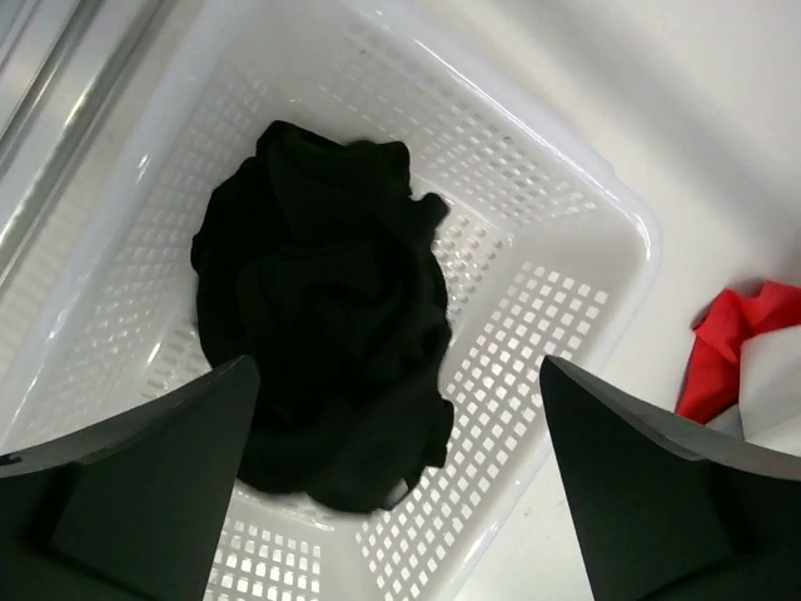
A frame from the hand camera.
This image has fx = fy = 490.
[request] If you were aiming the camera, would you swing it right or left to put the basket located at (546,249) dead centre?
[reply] right
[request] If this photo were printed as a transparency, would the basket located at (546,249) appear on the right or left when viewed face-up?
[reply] right
